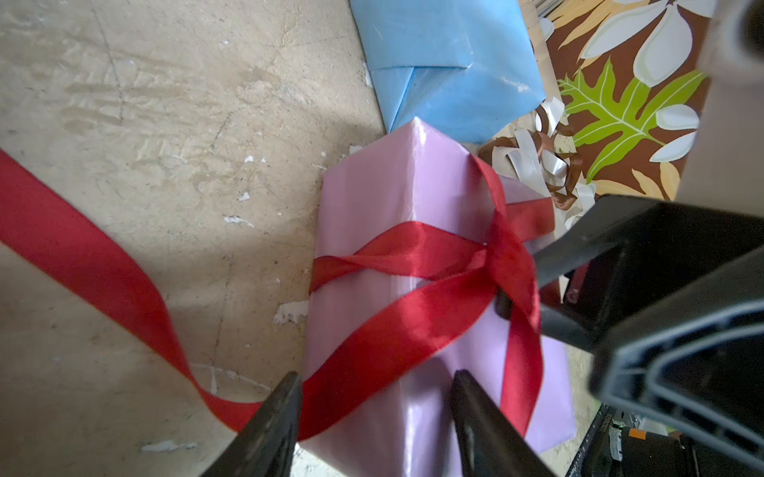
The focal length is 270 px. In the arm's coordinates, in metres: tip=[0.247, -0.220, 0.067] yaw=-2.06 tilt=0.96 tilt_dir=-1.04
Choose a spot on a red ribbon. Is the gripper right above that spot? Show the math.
Red ribbon: pixel (396, 330)
Spot straight below the gripper: (380, 387)
Error right in the picture: about -0.004 m
Error up in the picture: about 0.018 m
Picture right, in the arm's axes = (cos(yaw), sin(yaw)) = (cos(-2.06), sin(-2.06)) = (-0.470, -0.883)
Picture up, in the arm's axes = (-sin(yaw), cos(yaw)) = (0.883, -0.470)
Move = error right * picture right + error up * picture up = -0.004 * (-0.470, -0.883) + 0.018 * (0.883, -0.470) = (0.018, -0.005) m
Target = tip + move = (0.247, -0.220) + (0.018, -0.005) = (0.265, -0.225) m
Length of the move = sqrt(0.018^2 + (-0.005)^2) = 0.019 m
Lined up (within 0.02 m)? 0.019 < 0.02, so yes
